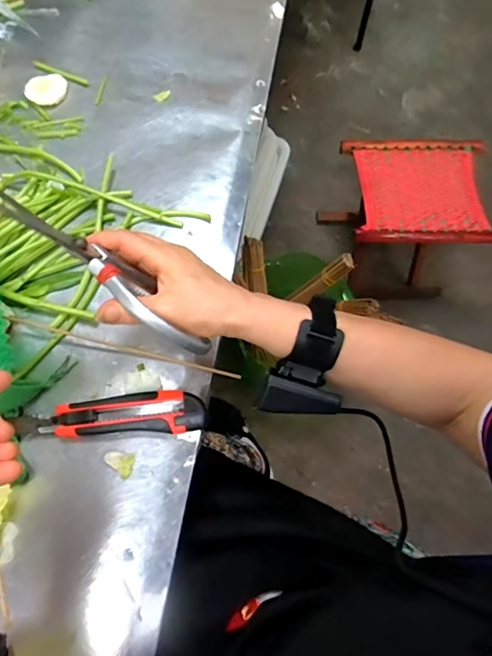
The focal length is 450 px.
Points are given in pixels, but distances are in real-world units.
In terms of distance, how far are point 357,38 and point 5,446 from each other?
1668 millimetres

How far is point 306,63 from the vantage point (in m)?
1.447

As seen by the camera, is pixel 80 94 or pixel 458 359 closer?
pixel 458 359

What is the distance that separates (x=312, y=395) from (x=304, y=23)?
1.579 meters

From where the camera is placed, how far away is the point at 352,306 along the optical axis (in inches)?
32.62

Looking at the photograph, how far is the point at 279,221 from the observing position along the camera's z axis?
1259 mm

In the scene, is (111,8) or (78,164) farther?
(111,8)

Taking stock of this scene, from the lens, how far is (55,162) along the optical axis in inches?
20.77

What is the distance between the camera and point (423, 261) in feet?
3.733

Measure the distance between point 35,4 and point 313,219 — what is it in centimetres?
81.2

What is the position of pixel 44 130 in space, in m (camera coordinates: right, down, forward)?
(-0.249, -0.244, 0.540)

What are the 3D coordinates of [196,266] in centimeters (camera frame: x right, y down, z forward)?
(-3.9, -4.9, 35.5)

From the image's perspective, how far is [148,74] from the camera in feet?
1.897

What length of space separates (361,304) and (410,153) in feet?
1.318

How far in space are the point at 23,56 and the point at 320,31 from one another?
48.87 inches

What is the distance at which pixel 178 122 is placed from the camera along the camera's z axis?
1.820ft

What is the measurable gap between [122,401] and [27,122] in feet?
1.240

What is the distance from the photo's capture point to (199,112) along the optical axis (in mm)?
556

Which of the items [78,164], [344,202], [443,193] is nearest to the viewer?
[78,164]

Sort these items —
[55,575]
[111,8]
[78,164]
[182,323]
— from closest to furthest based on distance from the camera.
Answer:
[182,323] → [55,575] → [78,164] → [111,8]

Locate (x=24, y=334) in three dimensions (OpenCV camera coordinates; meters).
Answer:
(-0.235, 0.007, 0.468)

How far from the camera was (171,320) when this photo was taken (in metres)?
0.341

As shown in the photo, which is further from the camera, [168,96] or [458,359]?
[168,96]
